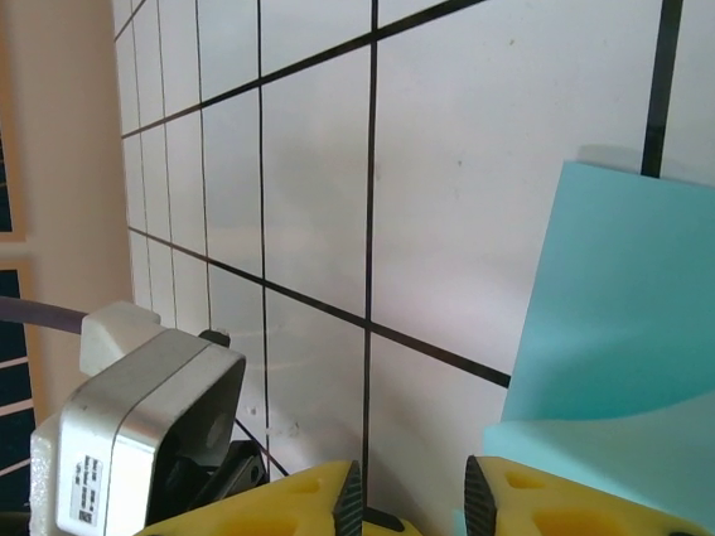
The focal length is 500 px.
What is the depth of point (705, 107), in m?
0.090
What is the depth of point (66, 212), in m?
0.573
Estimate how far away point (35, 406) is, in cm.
58.8
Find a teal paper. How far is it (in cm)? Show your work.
Pixel: (671, 289)
Endpoints: (648, 410), (690, 185)
Apparent size = sqrt((690 - 648)^2 + (410 - 185)^2) = 229 px
Real size: about 4.6 cm
Distance = focal length * real size / apparent size = 500 * 4.6 / 229 = 10.0 cm
